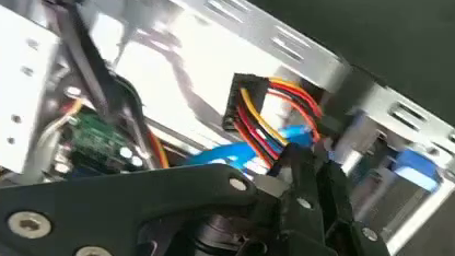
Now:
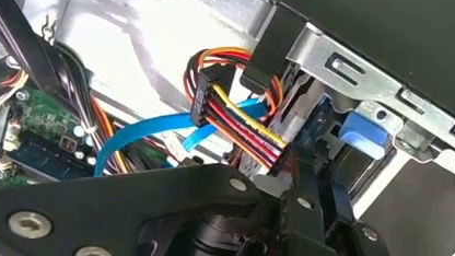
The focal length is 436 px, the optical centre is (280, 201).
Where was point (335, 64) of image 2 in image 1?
[398, 112]
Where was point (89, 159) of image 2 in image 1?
hidden
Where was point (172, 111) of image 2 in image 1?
[210, 131]
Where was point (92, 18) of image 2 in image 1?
[138, 46]
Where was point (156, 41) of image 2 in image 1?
[198, 67]
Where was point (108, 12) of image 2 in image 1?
[153, 41]
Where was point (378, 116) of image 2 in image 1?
[431, 153]
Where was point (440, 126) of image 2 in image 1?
out of view
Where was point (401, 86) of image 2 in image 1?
[454, 130]
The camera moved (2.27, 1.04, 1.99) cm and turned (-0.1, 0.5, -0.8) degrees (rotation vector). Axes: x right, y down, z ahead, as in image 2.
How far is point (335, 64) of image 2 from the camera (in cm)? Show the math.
Same point in image 1: (398, 112)
Lens distortion: small
Corrected for the turn = (398, 112) rotated by (0.1, -0.5, 0.8) degrees = (395, 113)
Disparity in x = 395 − 335 = 60 px
Pixels from centre = 395 − 280 = 115 px
Depth = (focal length × move right − pixels from centre × move ahead) ÷ disparity = (436 × 2.27 − 115 × 1.99) ÷ 60 = (989.72 − 228.85) ÷ 60 = 760.87 ÷ 60 = 12.7 cm
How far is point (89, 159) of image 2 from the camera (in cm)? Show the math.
Same point in image 1: hidden, so can't triangulate
Estimated depth ≈ 30.5 cm
